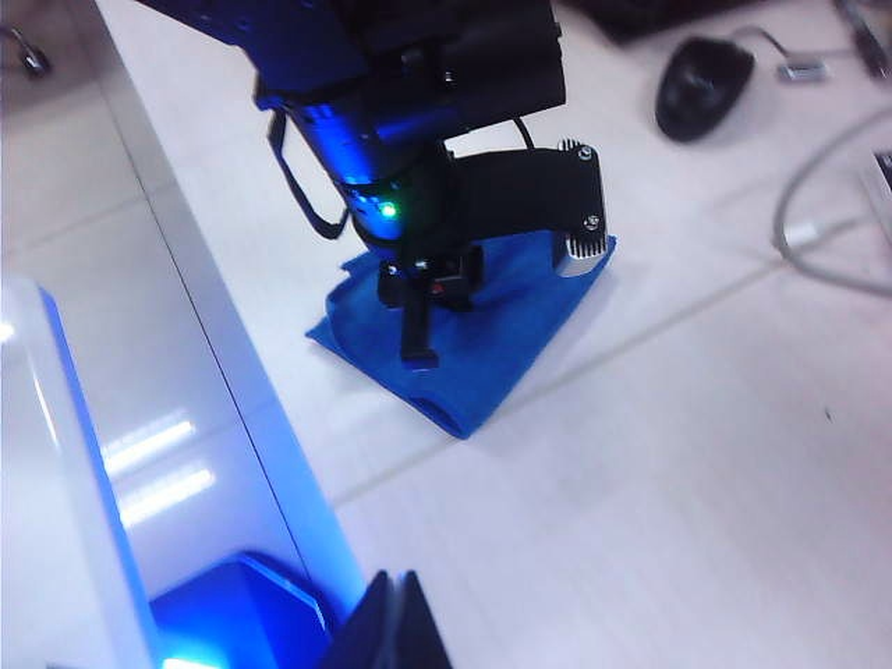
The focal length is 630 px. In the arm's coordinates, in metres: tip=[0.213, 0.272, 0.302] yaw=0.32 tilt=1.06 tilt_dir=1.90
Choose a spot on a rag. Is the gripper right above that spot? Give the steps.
Rag: at (488, 349)
Going straight down, the gripper lands at: (449, 658)
Error right in the image: about 0.021 m
Error up in the image: about 0.174 m
Image right, in the arm's axes = (cos(yaw), sin(yaw)) = (cos(0.32), sin(0.32)) = (0.949, 0.315)
Image up, in the arm's axes = (-sin(yaw), cos(yaw)) = (-0.315, 0.949)
Move = error right * image right + error up * image up = 0.021 * (0.949, 0.315) + 0.174 * (-0.315, 0.949) = (-0.035, 0.172) m
New position = tip + move = (0.213, 0.272) + (-0.035, 0.172) = (0.178, 0.444) m
Length of the move = sqrt((-0.035)^2 + 0.172^2) = 0.176 m
Lined up (within 0.02 m)? 0.176 >= 0.02, so no
